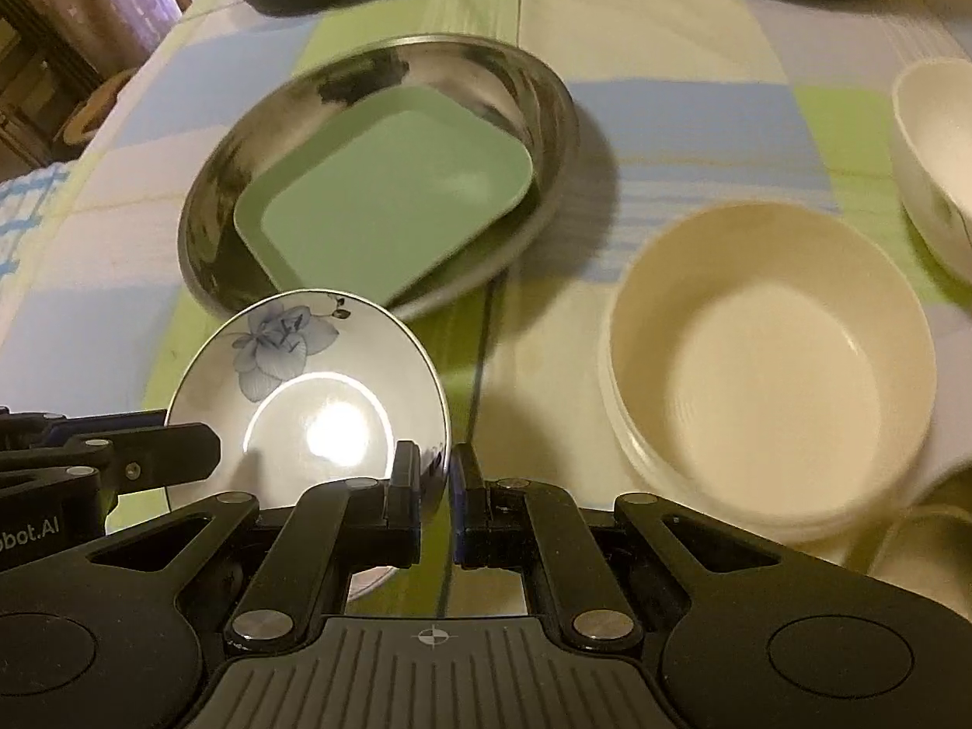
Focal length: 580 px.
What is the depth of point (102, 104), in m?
1.734
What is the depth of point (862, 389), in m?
0.181
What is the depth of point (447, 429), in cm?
14.3
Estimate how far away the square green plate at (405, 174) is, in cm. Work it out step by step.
Actual size ≈ 14.1 cm
Opposite edges: (270, 278), (480, 118)
Size in the image = √((480 - 270)² + (278 - 118)²) = 264 px
Distance = focal length × actual size / size in the image = 580 × 14.1 / 264 = 31.0 cm
